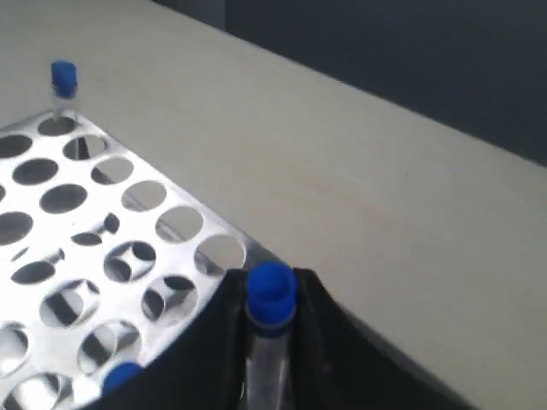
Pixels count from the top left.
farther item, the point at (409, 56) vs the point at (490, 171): The point at (409, 56).
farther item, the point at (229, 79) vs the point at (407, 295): The point at (229, 79).
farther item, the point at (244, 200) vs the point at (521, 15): The point at (521, 15).
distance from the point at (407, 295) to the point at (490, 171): 7in.
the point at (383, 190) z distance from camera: 14in.
